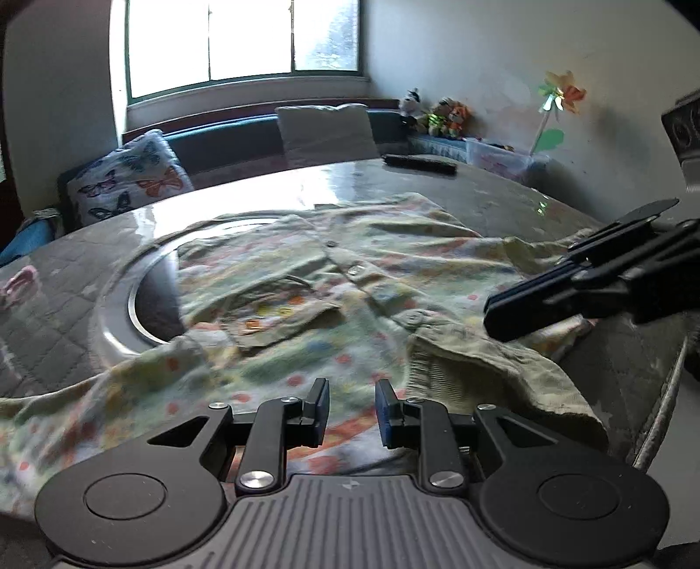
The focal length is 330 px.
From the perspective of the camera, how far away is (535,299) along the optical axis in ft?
0.481

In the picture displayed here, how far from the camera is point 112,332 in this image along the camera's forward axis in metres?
0.231

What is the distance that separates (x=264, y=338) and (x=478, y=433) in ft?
0.558

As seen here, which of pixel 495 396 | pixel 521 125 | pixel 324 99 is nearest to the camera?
pixel 495 396

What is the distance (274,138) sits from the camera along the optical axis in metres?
1.720

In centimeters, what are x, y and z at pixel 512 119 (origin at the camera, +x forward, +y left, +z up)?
(150.8, -94.2, 110.2)

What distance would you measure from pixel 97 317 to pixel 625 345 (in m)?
0.498

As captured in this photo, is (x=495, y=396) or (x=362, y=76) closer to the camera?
(x=495, y=396)

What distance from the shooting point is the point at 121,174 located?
3.940 ft

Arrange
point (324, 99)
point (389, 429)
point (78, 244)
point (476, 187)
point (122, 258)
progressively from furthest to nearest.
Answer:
point (324, 99) > point (476, 187) > point (78, 244) > point (122, 258) > point (389, 429)

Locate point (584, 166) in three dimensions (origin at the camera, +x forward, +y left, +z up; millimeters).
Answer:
(1233, -1187, 717)

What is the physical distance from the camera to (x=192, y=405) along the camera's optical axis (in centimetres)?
17.1

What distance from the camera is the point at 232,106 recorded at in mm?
2042

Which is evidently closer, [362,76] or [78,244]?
[78,244]

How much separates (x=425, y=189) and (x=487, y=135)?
1.652 metres

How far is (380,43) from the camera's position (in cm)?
213.5

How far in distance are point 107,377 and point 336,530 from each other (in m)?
0.209

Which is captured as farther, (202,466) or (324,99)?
(324,99)

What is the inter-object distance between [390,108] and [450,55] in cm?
71.3

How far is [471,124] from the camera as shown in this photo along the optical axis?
1780 millimetres

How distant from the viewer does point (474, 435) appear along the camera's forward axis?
0.089 meters

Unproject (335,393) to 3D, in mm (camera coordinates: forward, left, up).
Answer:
(184, 10, -50)

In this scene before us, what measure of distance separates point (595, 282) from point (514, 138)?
1.950m
